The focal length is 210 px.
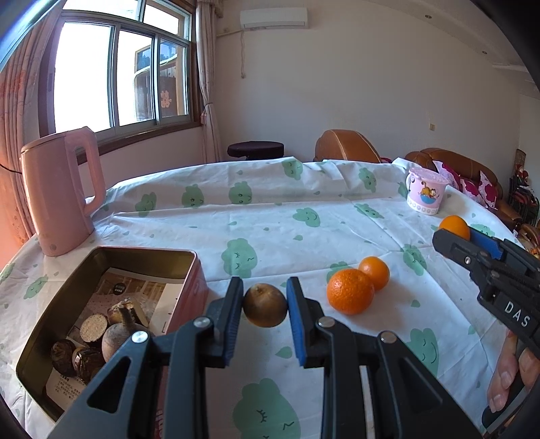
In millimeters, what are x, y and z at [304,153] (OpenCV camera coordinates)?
(497, -948, 2354)

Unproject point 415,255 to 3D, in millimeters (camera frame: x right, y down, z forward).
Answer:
(216, 35, 236)

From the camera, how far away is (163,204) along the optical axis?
1.185ft

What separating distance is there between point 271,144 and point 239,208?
6.177 feet

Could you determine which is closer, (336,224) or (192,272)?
(192,272)

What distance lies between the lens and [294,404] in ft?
0.35

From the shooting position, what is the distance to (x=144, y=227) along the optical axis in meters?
0.30

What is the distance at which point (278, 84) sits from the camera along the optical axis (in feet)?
6.44

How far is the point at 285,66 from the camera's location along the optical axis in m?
1.82

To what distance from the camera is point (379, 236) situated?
27.9cm

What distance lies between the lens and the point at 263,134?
2299 mm

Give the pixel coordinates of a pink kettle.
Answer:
(59, 192)

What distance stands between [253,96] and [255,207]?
2.31 meters

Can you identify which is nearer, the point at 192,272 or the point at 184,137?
the point at 192,272

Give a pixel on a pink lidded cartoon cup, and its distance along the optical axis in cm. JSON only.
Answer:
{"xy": [425, 194], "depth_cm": 33.4}

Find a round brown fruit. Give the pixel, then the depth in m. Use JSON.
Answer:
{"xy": [264, 305], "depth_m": 0.105}

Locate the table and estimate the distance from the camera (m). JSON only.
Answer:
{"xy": [270, 216], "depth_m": 0.340}

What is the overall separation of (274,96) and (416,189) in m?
2.26

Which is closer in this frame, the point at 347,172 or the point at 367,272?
the point at 367,272

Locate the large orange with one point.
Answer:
(455, 226)

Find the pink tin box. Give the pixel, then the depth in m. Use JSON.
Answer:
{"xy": [194, 267], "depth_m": 0.172}

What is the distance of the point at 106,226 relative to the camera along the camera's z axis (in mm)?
318

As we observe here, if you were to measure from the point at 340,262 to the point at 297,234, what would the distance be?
0.258 ft
